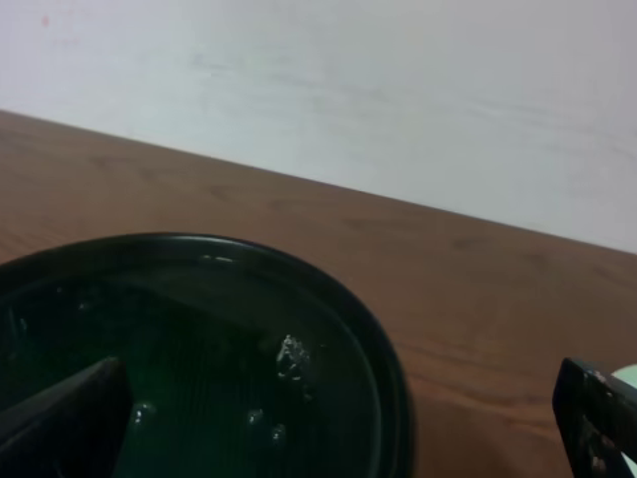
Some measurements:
I need to know which is nearer the camera, the spot at pixel 461,218 or the spot at pixel 540,416.
A. the spot at pixel 461,218 B. the spot at pixel 540,416
Answer: B
The spot at pixel 224,80 vs the spot at pixel 427,89: is the first one farther from the camera?
A. Yes B. No
Answer: A
Looking at this photo, what's the depth of the spot at pixel 313,104?
A. 60 centimetres B. 116 centimetres
Answer: A
depth of the spot at pixel 76,356
A. 10 centimetres B. 6 centimetres C. 18 centimetres D. 31 centimetres
Answer: D
What's the z-distance of the spot at pixel 276,430 from the camera?
A. 27 centimetres B. 13 centimetres C. 117 centimetres D. 57 centimetres
Answer: A
